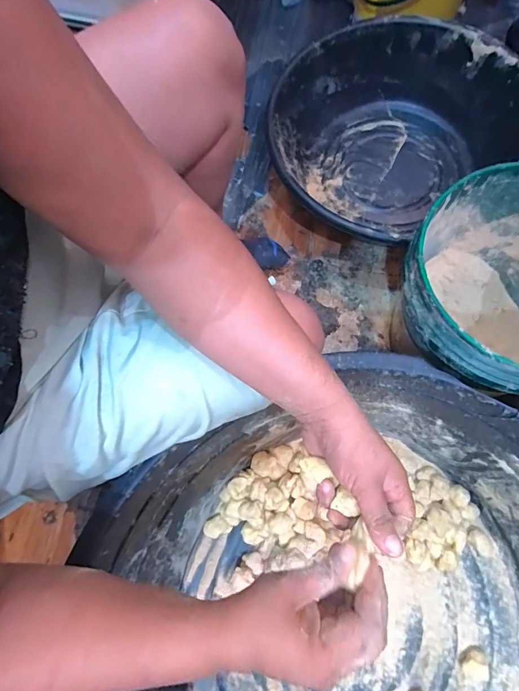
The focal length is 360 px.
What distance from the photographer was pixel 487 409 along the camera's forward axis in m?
0.429

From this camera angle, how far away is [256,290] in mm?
294

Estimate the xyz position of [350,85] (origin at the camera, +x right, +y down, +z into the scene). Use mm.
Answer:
(235, -673, 871)

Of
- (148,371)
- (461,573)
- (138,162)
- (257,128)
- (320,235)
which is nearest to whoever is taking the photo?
(138,162)

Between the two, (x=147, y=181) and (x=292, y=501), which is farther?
(x=292, y=501)

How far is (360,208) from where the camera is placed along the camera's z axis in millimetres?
808

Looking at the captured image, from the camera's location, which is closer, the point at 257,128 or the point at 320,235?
the point at 320,235

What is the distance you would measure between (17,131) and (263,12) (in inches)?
48.59

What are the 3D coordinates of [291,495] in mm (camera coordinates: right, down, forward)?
(58, 256, 630)

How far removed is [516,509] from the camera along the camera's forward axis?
51.4 centimetres

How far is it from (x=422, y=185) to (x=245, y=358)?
744 millimetres

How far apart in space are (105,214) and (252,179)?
745mm

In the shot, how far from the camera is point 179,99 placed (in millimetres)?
403

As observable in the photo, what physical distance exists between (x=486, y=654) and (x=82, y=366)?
27.96 inches

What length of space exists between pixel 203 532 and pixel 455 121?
105.0cm

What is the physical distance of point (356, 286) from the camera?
0.771 m

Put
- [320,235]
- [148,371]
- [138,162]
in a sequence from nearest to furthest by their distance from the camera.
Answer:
1. [138,162]
2. [148,371]
3. [320,235]

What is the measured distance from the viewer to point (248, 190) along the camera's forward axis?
878 millimetres

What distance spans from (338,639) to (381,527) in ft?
0.255

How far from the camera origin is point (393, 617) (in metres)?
0.585

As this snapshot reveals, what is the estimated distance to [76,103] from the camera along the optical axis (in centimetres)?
19.9

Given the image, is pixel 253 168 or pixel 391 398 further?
pixel 253 168

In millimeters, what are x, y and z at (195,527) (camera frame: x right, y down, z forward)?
(-102, 298, 622)
